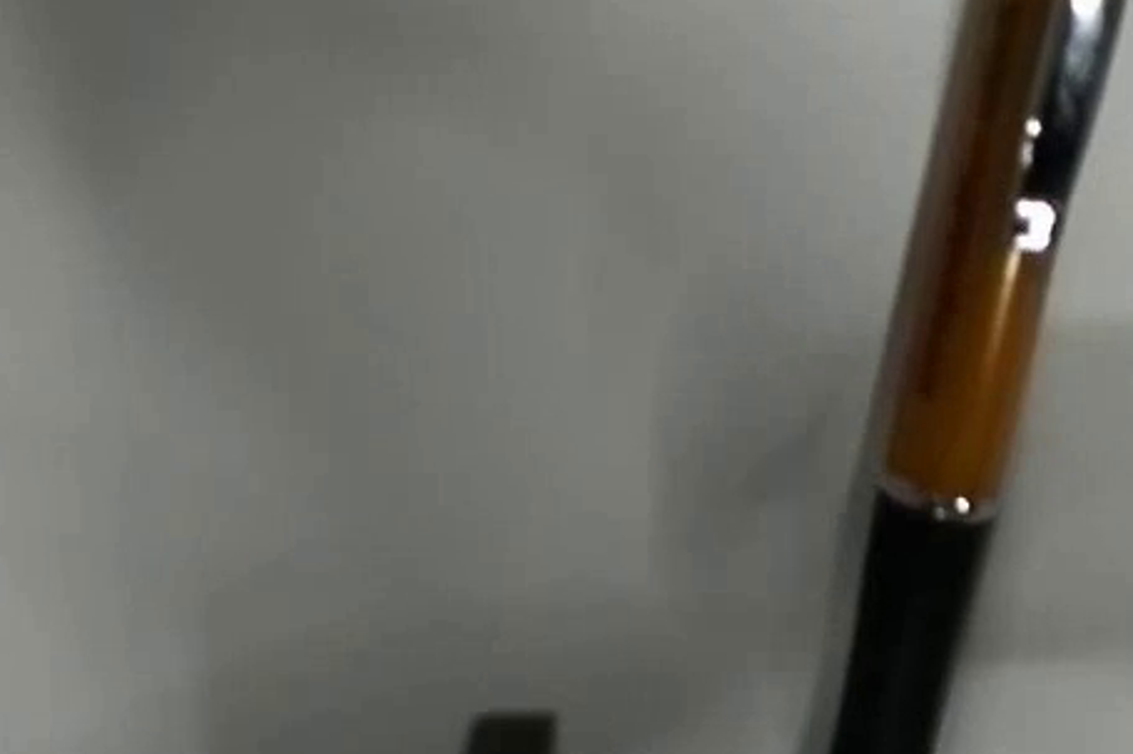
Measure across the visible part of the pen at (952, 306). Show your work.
Real size ~ 1.3 cm
Edges: (901, 294), (1037, 326)
Apparent size = sqrt((1037 - 901)**2 + (326 - 294)**2) = 140 px
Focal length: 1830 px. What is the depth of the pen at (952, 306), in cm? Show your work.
Depth = focal length * real size / apparent size = 1830 * 1.3 / 140 = 17.0 cm
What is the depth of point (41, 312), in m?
0.17
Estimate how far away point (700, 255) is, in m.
0.18
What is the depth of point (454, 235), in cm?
17.4
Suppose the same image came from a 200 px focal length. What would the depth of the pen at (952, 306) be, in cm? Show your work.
Depth = focal length * real size / apparent size = 200 * 1.3 / 140 = 1.9 cm
